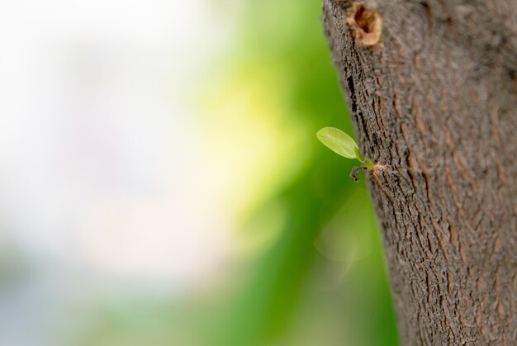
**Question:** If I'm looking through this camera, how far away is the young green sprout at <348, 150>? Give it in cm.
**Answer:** 32

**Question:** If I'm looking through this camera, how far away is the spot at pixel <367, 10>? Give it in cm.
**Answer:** 27

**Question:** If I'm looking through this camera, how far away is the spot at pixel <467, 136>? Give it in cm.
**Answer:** 28

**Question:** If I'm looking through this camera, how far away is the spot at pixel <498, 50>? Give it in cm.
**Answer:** 27

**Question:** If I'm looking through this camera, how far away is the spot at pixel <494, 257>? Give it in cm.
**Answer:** 29

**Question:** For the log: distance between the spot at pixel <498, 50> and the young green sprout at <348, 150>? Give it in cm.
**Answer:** 7

